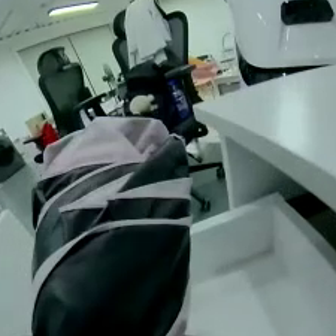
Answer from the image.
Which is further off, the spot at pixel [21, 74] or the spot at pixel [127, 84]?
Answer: The spot at pixel [21, 74] is deeper.
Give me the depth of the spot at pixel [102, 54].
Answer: Depth: 546.6 cm.
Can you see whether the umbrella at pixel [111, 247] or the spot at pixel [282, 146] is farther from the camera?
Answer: The spot at pixel [282, 146].
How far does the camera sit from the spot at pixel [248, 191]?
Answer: 26.4 cm.
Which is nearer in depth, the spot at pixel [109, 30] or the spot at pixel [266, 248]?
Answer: I'd say the spot at pixel [266, 248].
